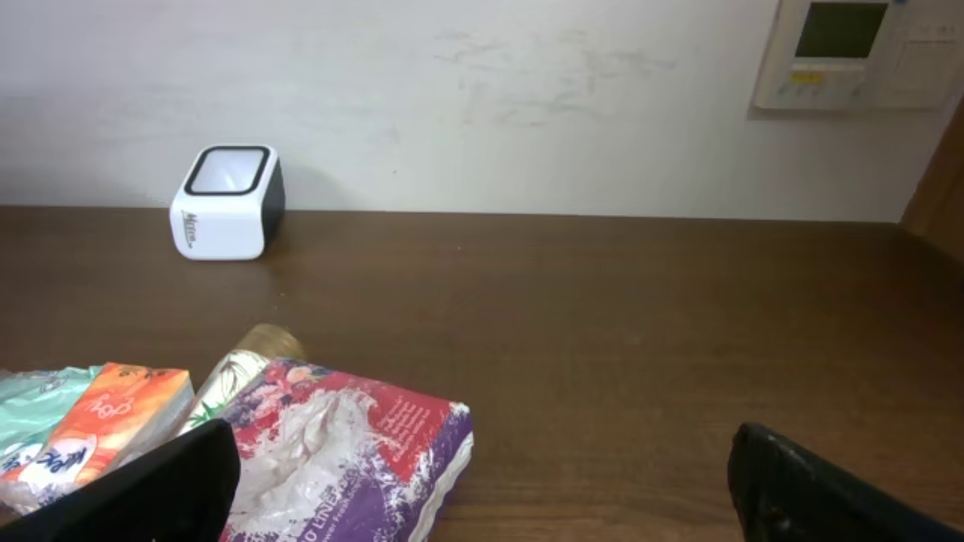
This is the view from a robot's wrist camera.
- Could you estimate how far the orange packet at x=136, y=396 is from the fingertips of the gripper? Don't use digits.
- Two hundred forty-five millimetres
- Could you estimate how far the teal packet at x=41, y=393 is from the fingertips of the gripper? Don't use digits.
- Three hundred fourteen millimetres
